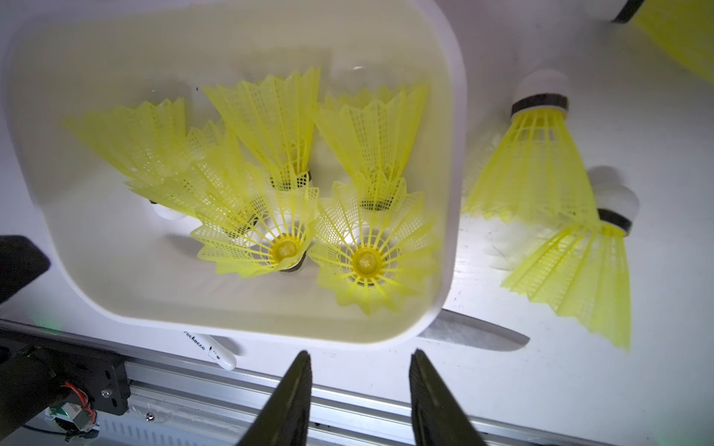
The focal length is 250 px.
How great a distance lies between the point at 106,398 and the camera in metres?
0.273

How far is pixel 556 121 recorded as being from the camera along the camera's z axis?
12.4 cm

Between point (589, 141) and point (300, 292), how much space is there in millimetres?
198

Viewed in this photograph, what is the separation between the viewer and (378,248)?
16.0 centimetres

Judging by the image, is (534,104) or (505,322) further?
(505,322)

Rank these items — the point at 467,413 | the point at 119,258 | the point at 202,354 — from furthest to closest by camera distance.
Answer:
the point at 202,354
the point at 467,413
the point at 119,258

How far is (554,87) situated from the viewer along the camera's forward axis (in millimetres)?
127

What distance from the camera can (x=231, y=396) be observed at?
25.5 cm

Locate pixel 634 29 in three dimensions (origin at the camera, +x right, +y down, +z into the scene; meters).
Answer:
(0.143, -0.092, 0.128)

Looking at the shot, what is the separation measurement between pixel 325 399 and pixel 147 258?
189mm

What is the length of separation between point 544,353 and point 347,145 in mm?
198

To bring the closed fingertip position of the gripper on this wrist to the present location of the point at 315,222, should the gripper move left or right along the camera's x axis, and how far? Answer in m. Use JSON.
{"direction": "left", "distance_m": 0.026}

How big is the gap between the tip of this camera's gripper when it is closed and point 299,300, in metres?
0.086

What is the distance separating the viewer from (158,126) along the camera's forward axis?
155 millimetres

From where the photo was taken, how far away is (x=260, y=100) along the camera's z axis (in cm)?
13.7

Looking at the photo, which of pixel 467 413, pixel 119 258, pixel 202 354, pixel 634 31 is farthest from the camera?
pixel 202 354

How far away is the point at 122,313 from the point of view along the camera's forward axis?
165mm

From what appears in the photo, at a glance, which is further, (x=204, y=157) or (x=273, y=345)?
(x=273, y=345)

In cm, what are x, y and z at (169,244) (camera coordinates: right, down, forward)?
(-15.8, 1.8, 21.1)

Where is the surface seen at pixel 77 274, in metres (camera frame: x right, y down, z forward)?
(-0.178, 0.032, 0.160)

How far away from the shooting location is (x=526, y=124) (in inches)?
5.30

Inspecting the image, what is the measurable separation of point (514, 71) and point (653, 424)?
254mm

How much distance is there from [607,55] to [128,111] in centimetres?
26.9

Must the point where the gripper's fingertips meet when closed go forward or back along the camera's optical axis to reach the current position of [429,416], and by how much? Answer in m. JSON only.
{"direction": "back", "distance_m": 0.019}

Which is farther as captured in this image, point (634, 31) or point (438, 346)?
point (438, 346)

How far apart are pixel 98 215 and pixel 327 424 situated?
0.247m

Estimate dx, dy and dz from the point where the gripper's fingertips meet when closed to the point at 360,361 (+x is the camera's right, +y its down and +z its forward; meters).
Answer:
(0.003, 0.062, 0.120)
